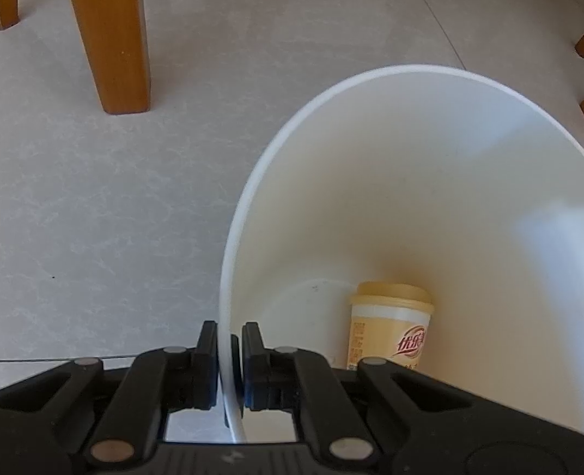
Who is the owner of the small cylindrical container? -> The photo does not show who owns the small cylindrical container, so this cannot be determined.
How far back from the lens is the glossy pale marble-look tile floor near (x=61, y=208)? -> About 11.7 inches from the camera.
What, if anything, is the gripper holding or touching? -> The gripper's fingers are positioned on either side of the rim of a large white container.
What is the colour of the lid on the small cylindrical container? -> Pale yellow-orange
